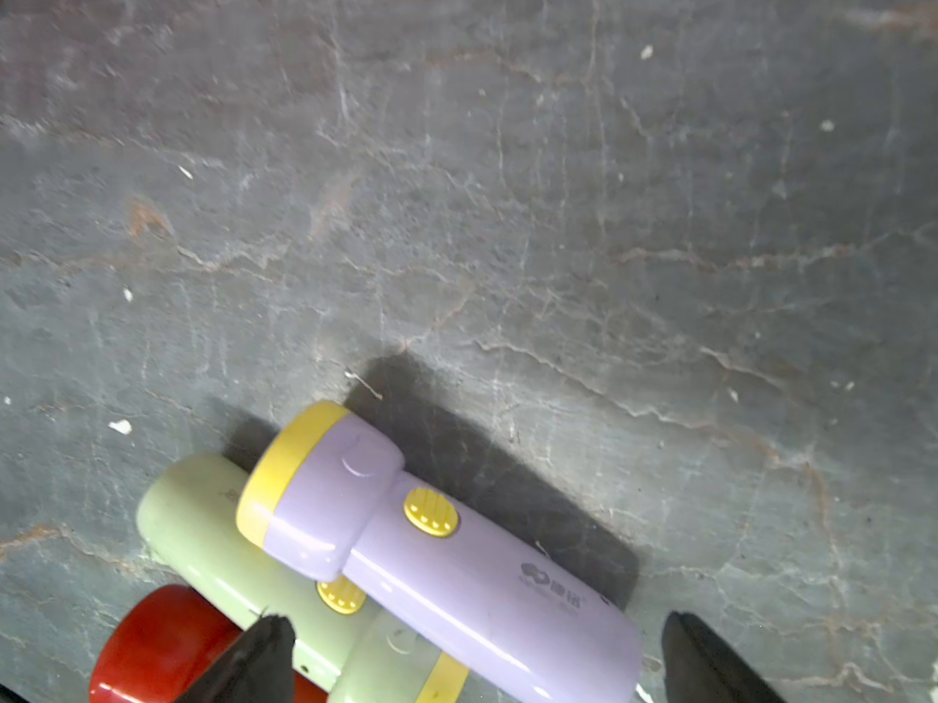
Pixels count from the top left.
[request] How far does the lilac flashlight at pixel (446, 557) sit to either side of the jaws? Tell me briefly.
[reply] Close to 1.0 cm left.
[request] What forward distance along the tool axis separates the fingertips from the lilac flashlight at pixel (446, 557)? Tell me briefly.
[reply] It's 3.4 cm.
